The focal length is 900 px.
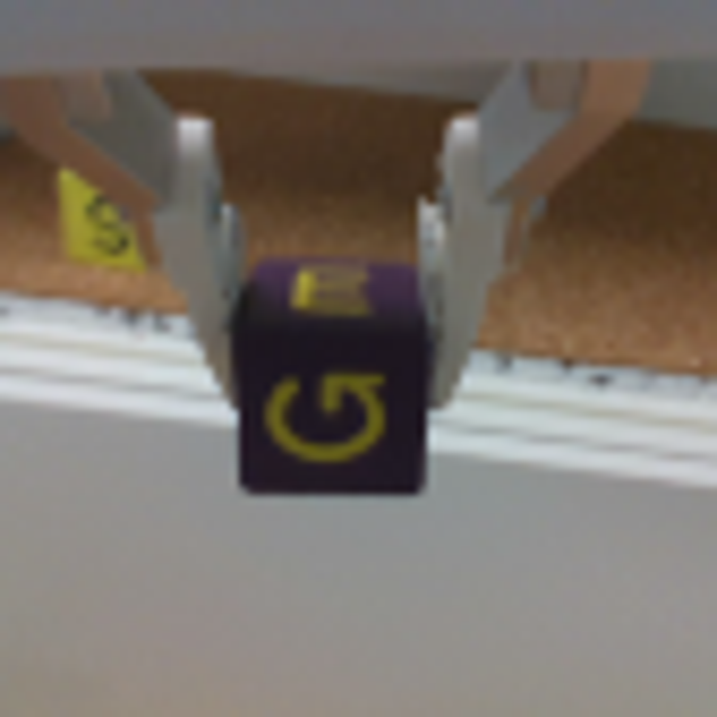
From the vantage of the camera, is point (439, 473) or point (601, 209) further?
point (601, 209)

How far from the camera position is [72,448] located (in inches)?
11.76

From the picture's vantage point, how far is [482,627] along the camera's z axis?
12.72 inches

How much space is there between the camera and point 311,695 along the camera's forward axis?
0.352 metres

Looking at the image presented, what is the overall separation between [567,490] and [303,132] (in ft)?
0.911

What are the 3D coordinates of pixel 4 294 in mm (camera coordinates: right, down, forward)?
(-130, -24, 326)

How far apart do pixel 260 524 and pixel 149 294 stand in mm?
94

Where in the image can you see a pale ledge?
[362, 448]

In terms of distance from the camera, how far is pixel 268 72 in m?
0.559

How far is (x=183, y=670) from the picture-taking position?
353 mm

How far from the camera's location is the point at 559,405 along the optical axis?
31.0cm

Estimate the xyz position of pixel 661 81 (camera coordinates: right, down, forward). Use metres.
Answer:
(0.174, -0.165, 0.536)

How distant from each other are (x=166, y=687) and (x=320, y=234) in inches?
7.65

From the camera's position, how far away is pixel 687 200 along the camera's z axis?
1.491 feet

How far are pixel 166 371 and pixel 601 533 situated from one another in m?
0.155

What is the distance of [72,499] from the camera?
1.020 feet

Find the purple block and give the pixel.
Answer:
(337, 379)
